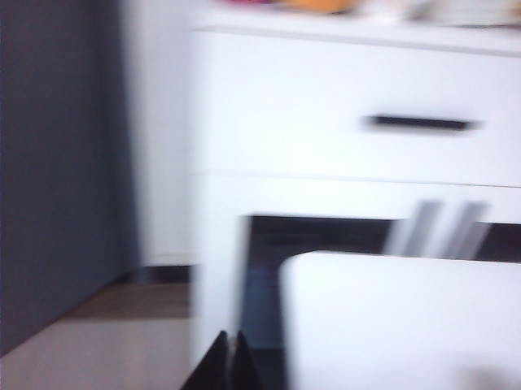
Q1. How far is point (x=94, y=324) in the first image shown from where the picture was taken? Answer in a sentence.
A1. The camera depth at point (x=94, y=324) in the first image shown is 1.333 m.

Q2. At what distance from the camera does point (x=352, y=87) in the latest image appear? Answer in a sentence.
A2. Point (x=352, y=87) in the latest image sits 0.463 m from the camera.

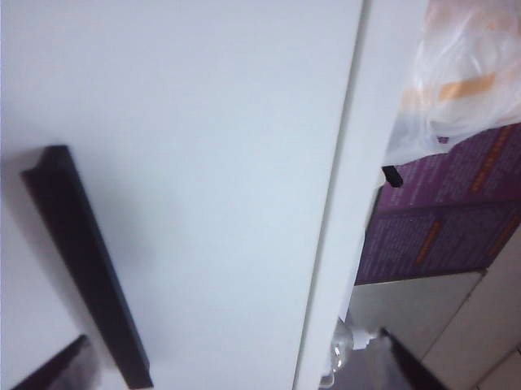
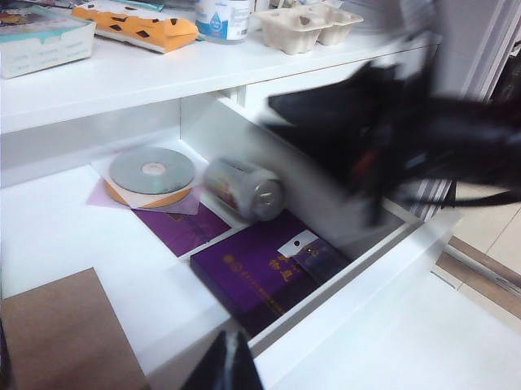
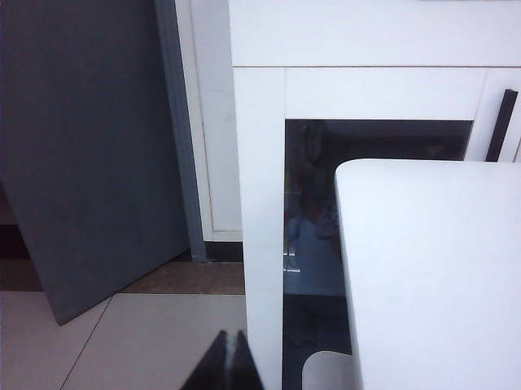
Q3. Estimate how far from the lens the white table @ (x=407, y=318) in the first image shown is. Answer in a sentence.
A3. Looking through the camera, the white table @ (x=407, y=318) in the first image shown is about 0.480 m away.

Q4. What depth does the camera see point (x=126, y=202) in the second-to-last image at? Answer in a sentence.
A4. Seen from the camera, point (x=126, y=202) in the second-to-last image lies at a depth of 0.478 m.

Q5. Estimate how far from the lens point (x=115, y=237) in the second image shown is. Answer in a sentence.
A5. The camera is separated from point (x=115, y=237) in the second image shown by 0.137 m.

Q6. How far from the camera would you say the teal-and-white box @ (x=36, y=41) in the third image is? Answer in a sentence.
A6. Along the camera's viewing axis, the teal-and-white box @ (x=36, y=41) in the third image is 0.386 m out.

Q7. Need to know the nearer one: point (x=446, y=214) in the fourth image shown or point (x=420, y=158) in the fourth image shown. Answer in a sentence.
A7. In the depth comparison of point (x=446, y=214) in the fourth image shown and point (x=420, y=158) in the fourth image shown, the closer one is point (x=446, y=214) in the fourth image shown.

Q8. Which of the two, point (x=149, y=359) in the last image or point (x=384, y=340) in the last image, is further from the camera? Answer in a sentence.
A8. Comparing point (x=384, y=340) in the last image and point (x=149, y=359) in the last image, the more distant object is point (x=149, y=359) in the last image.

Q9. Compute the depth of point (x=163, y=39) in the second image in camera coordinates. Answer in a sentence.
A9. Looking through the camera, point (x=163, y=39) in the second image is about 0.103 m away.

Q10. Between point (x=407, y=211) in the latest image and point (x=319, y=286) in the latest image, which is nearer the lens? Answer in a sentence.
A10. Looking at point (x=319, y=286) in the latest image and point (x=407, y=211) in the latest image, the camera sits closer to point (x=407, y=211) in the latest image.

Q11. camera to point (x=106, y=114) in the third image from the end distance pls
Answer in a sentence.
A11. Relative to the camera, point (x=106, y=114) in the third image from the end sits at a depth of 0.112 m.

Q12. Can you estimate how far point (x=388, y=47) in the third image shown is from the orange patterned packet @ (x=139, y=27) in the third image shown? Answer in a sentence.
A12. The straight-line distance between the orange patterned packet @ (x=139, y=27) in the third image shown and point (x=388, y=47) in the third image shown is 0.468 m.

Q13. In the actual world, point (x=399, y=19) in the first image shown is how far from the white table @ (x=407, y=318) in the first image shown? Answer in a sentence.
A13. distance from point (x=399, y=19) in the first image shown to the white table @ (x=407, y=318) in the first image shown is roughly 0.375 m

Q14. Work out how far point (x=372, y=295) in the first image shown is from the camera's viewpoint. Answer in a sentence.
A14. The distance from the camera to point (x=372, y=295) in the first image shown is 0.510 m.

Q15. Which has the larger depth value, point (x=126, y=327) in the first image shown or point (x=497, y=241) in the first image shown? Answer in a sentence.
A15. From the camera's viewpoint, the farther of point (x=126, y=327) in the first image shown and point (x=497, y=241) in the first image shown is point (x=126, y=327) in the first image shown.

